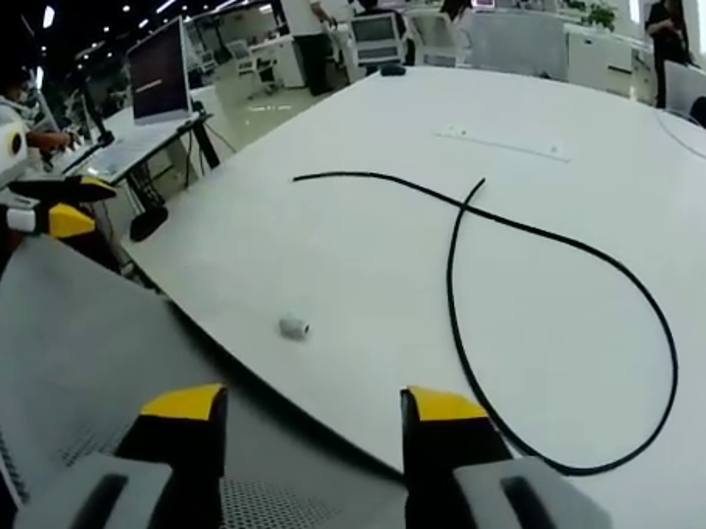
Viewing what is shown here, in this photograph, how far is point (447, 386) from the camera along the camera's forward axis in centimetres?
28.4

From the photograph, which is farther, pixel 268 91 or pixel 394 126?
pixel 268 91

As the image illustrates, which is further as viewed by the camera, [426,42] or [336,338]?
[426,42]

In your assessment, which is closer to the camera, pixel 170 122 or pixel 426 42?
pixel 170 122

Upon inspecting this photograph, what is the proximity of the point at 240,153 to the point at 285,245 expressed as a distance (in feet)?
1.43

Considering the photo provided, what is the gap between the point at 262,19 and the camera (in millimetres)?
4387

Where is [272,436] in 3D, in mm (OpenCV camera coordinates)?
(-71, 161, 269)

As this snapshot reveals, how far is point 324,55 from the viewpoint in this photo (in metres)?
3.49

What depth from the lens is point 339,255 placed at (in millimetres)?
435

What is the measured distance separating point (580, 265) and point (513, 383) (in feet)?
0.61

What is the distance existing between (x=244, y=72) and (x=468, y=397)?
5.34 m

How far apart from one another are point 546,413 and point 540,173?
403 millimetres

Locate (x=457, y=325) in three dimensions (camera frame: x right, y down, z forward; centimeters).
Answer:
(10.9, 6.4, 32.6)

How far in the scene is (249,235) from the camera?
0.51 metres

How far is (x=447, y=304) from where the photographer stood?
13.75 inches

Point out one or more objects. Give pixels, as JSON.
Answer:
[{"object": "cable gland", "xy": [293, 325]}]

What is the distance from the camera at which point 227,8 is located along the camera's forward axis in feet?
13.69

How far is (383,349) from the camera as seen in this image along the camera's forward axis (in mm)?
326
